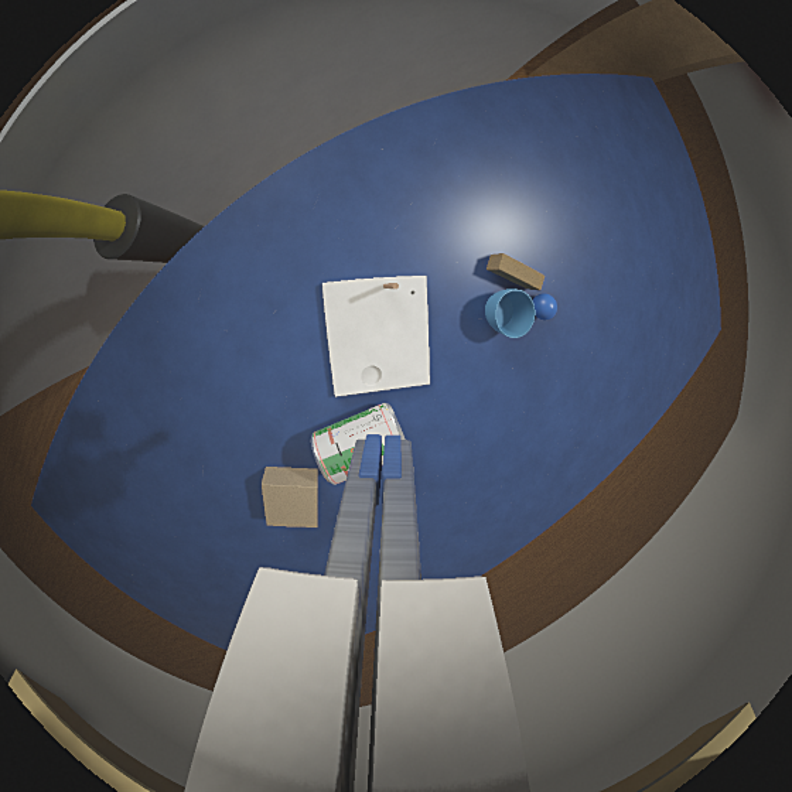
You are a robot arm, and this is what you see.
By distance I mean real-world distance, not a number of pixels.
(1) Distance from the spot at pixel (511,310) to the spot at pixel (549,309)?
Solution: Around 5.7 centimeters.
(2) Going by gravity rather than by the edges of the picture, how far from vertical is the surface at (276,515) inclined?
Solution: Around 90°.
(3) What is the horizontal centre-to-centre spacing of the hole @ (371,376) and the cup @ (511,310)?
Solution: Around 20.3 centimeters.
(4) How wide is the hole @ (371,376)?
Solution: Around 2.7 centimeters.
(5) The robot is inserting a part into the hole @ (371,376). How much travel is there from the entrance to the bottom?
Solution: Around 0.6 centimeters.
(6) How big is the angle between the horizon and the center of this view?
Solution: Around 66°.
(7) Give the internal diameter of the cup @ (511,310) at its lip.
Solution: Around 6.2 centimeters.
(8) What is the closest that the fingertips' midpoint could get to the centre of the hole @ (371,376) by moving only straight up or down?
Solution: Around 6.6 centimeters.
